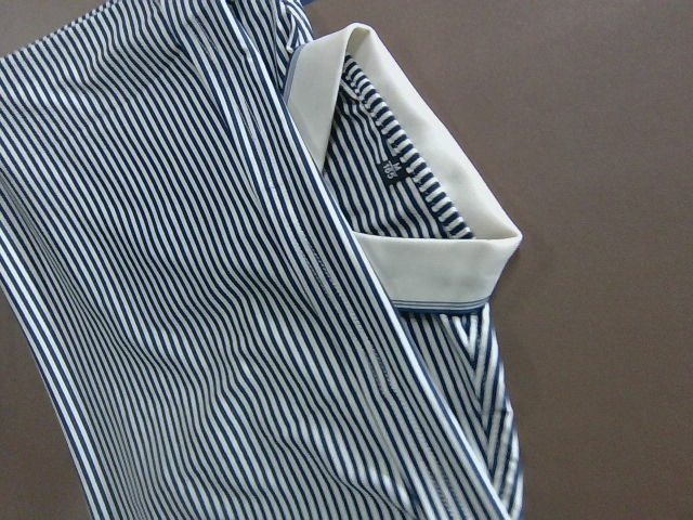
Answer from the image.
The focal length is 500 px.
farther from lens, pixel 96,197 or pixel 498,325 ... Pixel 96,197
pixel 362,102 z distance from camera ... 29.0 cm
pixel 427,381 to pixel 536,399 dist ... 5.8 cm
pixel 340,173 camera distance ... 29.6 cm
estimated 3D distance, pixel 498,325 to pixel 362,102 ... 14.8 cm
distance camera to pixel 181,166 ... 32.9 cm
